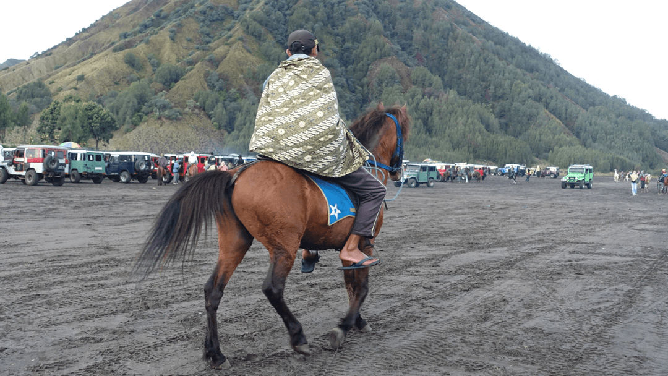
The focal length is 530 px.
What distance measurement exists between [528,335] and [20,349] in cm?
435

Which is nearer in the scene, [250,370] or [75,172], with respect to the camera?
[250,370]

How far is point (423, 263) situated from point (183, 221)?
525cm

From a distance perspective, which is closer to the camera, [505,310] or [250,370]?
[250,370]

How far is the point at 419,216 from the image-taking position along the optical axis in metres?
17.8

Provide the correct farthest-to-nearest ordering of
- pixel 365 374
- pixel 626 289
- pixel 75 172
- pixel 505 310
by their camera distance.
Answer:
pixel 75 172
pixel 626 289
pixel 505 310
pixel 365 374

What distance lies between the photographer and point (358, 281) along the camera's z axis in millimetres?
4895

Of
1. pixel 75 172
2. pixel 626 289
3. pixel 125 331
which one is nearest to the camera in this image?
pixel 125 331

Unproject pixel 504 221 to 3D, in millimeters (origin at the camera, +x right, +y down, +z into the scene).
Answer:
(5375, 1063, 16641)

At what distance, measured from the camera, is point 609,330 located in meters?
5.11

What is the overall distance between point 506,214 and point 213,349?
16.9 m

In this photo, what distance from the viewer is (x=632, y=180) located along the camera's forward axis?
37.8m

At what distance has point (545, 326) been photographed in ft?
17.2

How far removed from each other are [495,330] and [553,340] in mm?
522

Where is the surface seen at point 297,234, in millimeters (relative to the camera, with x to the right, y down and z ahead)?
(-293, 373, 4266)

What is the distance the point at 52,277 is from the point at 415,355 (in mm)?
5023

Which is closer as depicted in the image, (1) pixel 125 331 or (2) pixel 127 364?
(2) pixel 127 364

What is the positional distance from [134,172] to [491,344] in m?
34.1

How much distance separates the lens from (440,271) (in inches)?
316

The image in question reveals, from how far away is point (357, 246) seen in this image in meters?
4.86

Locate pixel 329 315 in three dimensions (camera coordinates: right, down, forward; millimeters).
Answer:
(-48, 1315, 5430)

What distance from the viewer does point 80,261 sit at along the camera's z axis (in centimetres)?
811

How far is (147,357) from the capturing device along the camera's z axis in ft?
13.4
